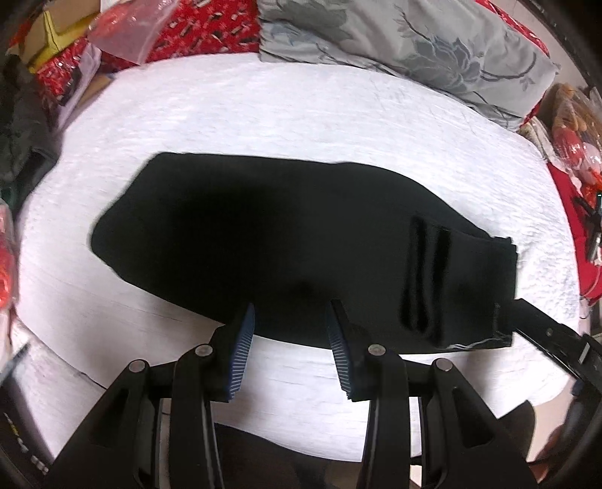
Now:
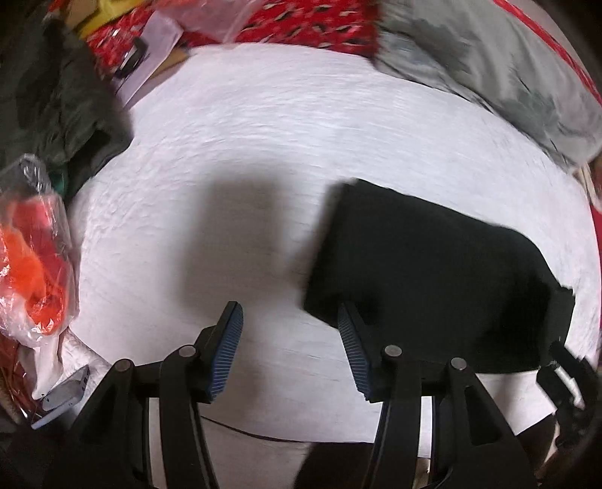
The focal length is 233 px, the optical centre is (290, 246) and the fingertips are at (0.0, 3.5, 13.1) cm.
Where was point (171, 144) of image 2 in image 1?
[93, 156]
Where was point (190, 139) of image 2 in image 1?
[108, 149]
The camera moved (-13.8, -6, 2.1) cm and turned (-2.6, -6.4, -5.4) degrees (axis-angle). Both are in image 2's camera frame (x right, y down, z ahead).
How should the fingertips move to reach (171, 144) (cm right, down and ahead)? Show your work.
In image 1: (93, 156)
Lens distortion: too large to triangulate
Estimated depth ≈ 22.9 cm
Right of the camera ≈ -14.2 cm
Down from the camera ≈ -12.1 cm
Offset = (right, down, depth) - fingertips = (-14.2, -12.1, 22.9) - (0.0, 3.5, 13.1) = (-14.2, -15.6, 9.8) cm
Would closing now pinch that exact spot? no
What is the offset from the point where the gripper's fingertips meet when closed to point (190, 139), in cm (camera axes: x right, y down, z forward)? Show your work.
In image 1: (108, 149)
Lens distortion: too large to triangulate
Estimated depth ≈ 22.8 cm
Right of the camera ≈ -11.5 cm
Down from the camera ≈ -12.3 cm
Offset = (right, down, depth) - fingertips = (-11.5, -12.3, 22.8) - (0.0, 3.5, 13.1) = (-11.5, -15.8, 9.7) cm
Would closing now pinch that exact spot? no
